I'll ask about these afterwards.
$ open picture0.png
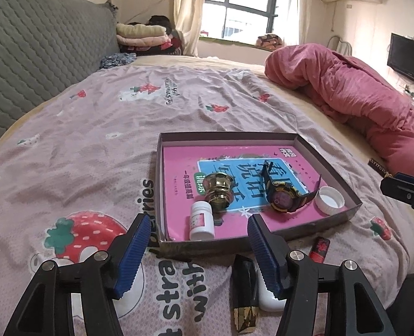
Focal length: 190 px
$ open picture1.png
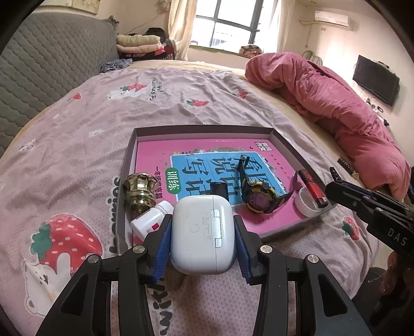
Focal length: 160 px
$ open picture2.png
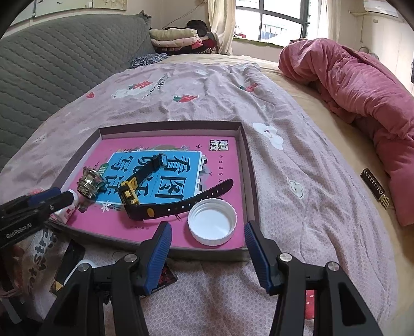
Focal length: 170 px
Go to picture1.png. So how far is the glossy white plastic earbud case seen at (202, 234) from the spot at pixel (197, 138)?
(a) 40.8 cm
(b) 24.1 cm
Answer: (b) 24.1 cm
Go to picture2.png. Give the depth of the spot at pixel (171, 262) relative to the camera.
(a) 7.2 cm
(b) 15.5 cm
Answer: (b) 15.5 cm
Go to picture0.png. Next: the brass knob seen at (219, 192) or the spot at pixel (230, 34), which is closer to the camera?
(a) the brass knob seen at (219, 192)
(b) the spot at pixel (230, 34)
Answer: (a) the brass knob seen at (219, 192)
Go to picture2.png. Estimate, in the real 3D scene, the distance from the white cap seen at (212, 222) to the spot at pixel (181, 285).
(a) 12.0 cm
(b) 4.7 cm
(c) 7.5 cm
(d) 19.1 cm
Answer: (c) 7.5 cm
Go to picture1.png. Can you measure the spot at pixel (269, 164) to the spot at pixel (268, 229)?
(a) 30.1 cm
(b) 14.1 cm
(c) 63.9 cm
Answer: (b) 14.1 cm
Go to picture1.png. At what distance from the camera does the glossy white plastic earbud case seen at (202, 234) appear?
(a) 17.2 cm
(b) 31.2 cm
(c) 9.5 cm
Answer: (c) 9.5 cm
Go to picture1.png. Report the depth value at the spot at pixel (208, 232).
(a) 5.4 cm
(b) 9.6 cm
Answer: (b) 9.6 cm
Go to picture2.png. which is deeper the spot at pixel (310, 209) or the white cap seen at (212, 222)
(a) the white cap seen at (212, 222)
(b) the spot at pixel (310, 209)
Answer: (b) the spot at pixel (310, 209)
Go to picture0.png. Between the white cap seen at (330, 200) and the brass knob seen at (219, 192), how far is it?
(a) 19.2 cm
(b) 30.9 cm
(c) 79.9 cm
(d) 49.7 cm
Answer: (a) 19.2 cm
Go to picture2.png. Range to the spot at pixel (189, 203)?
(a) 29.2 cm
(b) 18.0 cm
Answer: (b) 18.0 cm
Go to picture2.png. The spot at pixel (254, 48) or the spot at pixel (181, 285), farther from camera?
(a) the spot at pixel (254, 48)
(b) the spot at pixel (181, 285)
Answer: (a) the spot at pixel (254, 48)
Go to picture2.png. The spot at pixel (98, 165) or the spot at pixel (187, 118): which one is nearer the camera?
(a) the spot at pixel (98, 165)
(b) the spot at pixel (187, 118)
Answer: (a) the spot at pixel (98, 165)
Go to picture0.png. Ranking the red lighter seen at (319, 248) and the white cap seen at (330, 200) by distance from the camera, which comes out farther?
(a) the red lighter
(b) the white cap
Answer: (b) the white cap
